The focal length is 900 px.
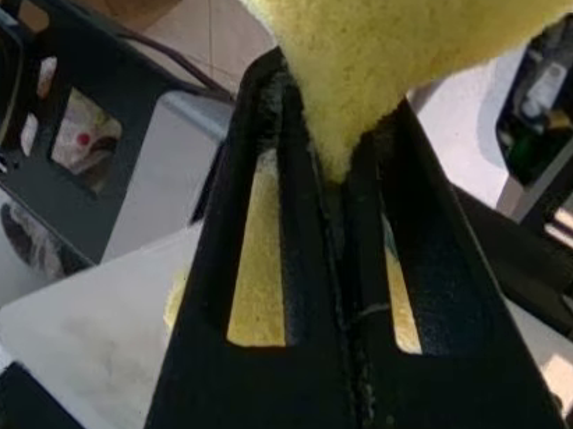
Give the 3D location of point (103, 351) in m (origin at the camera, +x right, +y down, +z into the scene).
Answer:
(-0.065, 0.048, 0.321)

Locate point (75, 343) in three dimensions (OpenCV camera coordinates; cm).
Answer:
(-7.5, 4.5, 32.0)

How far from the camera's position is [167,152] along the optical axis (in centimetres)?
54.4

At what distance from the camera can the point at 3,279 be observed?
2038 millimetres

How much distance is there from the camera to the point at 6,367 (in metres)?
0.308

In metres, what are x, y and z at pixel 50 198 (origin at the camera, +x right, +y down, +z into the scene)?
(-0.163, -0.012, 0.611)

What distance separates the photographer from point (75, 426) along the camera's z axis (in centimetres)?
29.1

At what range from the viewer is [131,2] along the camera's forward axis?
1650 mm

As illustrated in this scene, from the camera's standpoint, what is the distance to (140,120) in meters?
0.556

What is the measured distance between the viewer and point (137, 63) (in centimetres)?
55.2

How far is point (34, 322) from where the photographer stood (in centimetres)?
32.1

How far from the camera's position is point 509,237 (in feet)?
1.876
